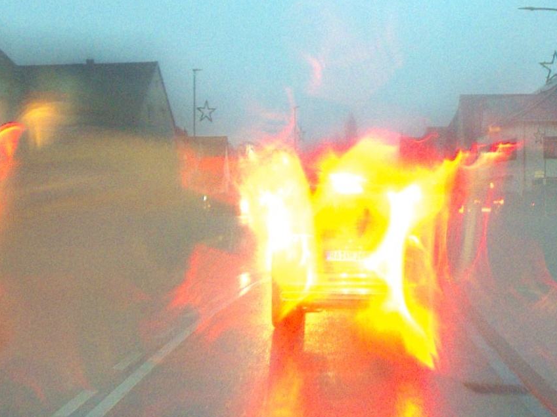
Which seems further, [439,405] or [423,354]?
[423,354]

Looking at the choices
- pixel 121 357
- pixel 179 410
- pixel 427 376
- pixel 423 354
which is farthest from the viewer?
pixel 423 354

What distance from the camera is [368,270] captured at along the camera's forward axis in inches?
445

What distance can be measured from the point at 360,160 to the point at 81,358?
11.5 feet

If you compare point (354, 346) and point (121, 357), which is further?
point (354, 346)

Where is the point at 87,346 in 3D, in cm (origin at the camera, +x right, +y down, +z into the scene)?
(-189, 130, 1058)

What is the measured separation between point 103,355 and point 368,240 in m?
3.07

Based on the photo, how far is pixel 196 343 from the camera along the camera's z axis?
10763 mm

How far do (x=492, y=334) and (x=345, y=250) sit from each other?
1.89m

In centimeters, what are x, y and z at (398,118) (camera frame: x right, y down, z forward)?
(128, -92, 1124)

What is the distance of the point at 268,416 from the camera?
24.1 feet

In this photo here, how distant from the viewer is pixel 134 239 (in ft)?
84.9

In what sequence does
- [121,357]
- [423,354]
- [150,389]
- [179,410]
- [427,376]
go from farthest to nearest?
[423,354] > [121,357] > [427,376] > [150,389] > [179,410]

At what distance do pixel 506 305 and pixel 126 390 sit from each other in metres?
7.61

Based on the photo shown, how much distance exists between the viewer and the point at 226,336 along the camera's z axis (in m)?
11.2

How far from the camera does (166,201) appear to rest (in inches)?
1260

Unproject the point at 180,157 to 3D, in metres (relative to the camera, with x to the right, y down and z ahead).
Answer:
(-5.48, -2.76, 59.48)

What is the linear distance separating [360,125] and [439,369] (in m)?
2.98

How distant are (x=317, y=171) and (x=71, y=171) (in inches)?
1563

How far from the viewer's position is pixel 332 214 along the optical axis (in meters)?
11.4

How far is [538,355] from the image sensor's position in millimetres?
10034

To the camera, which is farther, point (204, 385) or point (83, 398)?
point (204, 385)

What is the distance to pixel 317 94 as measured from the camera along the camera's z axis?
11.3m
